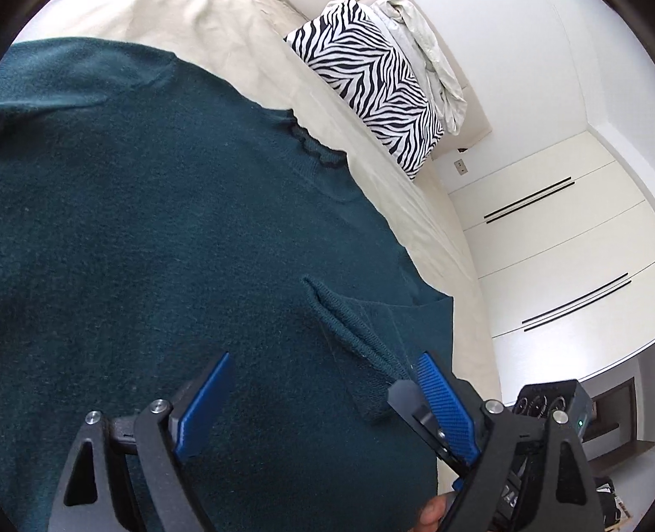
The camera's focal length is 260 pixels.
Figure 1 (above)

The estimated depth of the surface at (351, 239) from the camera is 28 centimeters.
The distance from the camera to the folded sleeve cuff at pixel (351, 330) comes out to 20 centimeters.
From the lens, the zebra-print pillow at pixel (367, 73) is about 56 centimeters away.
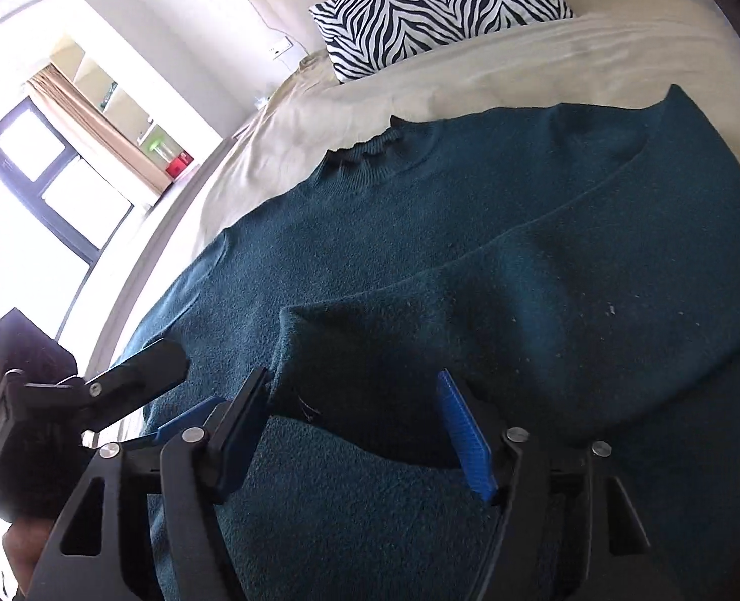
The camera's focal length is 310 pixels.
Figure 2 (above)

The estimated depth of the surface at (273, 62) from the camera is 142 centimeters.
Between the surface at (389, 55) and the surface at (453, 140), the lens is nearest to the surface at (453, 140).
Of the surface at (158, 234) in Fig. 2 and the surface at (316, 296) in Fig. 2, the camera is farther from the surface at (158, 234) in Fig. 2.
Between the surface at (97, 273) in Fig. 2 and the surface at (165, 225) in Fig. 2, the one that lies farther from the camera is the surface at (97, 273) in Fig. 2.
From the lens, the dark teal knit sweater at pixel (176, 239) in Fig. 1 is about 13 centimeters away.
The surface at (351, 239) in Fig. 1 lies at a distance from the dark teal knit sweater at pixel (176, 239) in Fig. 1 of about 19 centimeters.
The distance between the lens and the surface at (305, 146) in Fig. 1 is 27 centimeters.
